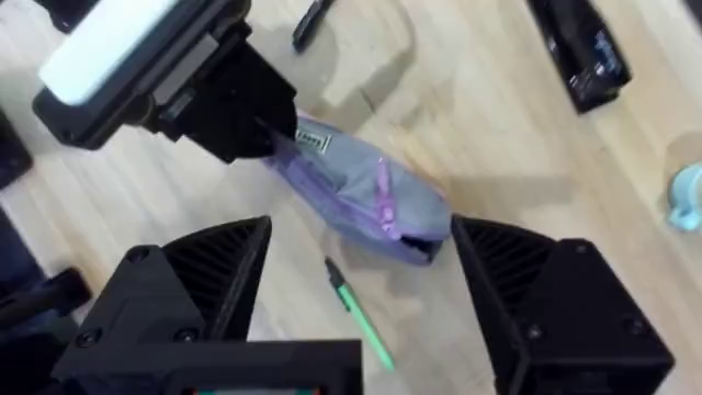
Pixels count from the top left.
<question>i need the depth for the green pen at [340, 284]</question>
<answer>0.447m</answer>
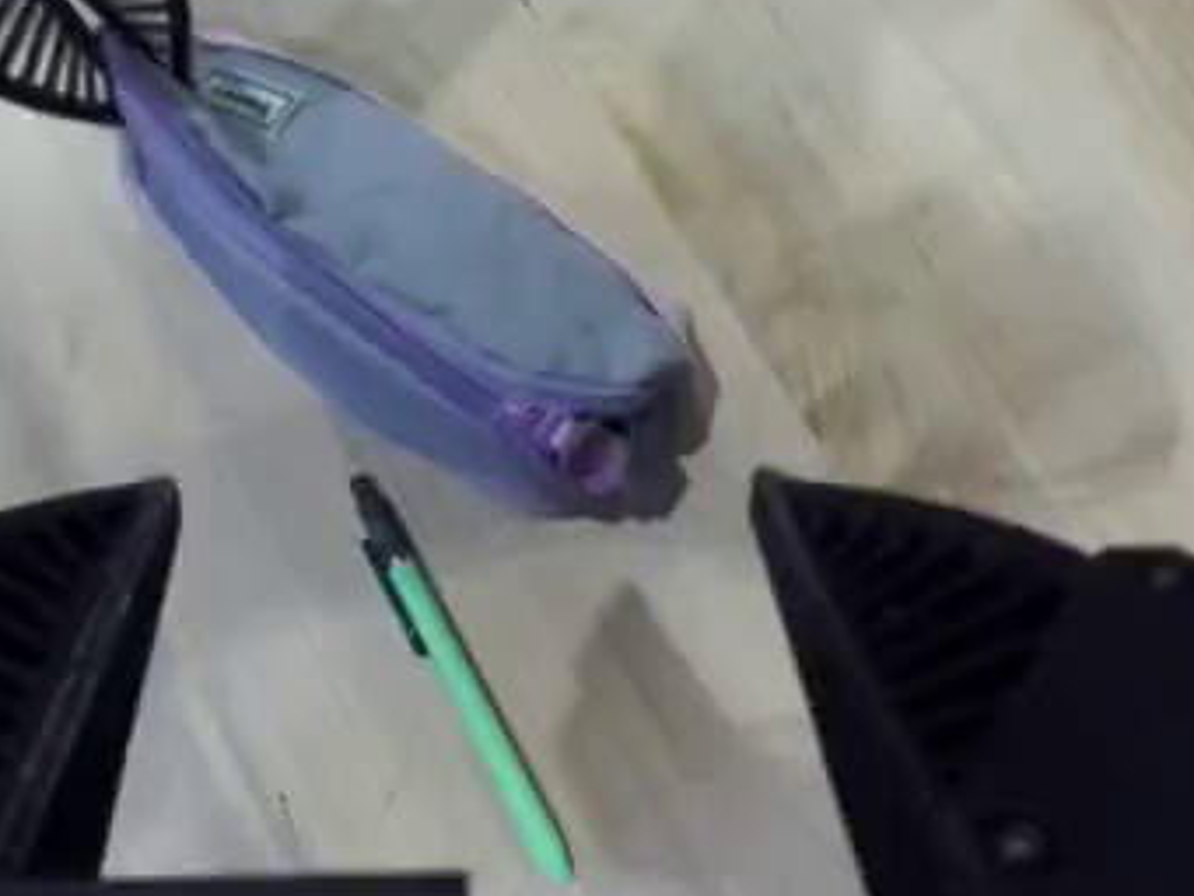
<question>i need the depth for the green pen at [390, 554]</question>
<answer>0.429m</answer>
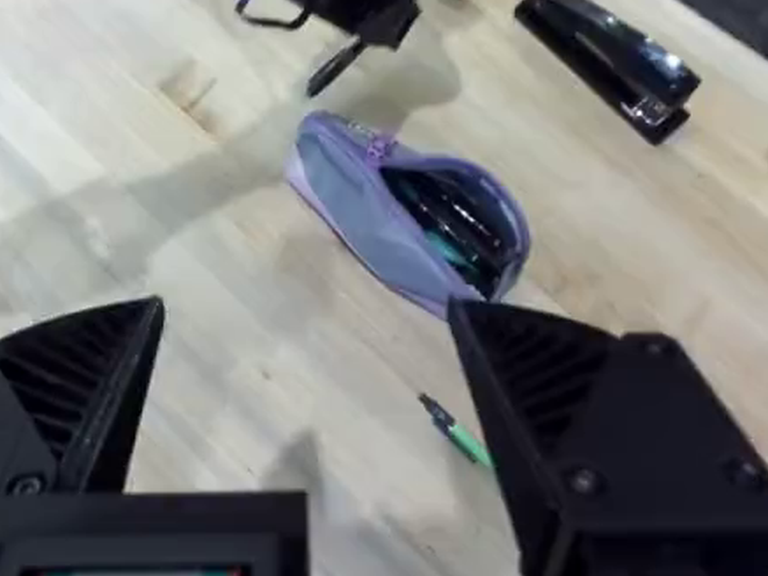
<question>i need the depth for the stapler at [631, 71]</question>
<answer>0.548m</answer>
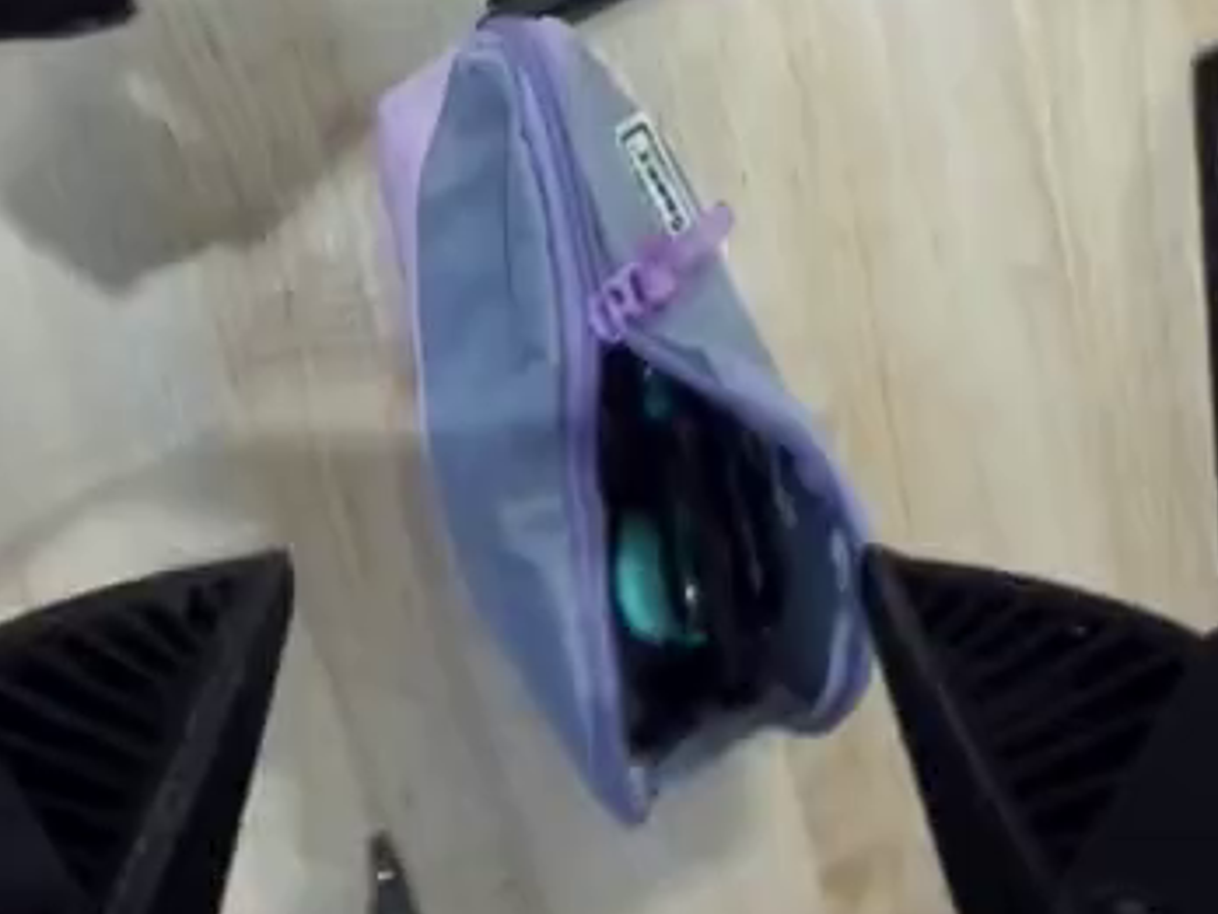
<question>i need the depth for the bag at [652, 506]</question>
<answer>0.378m</answer>
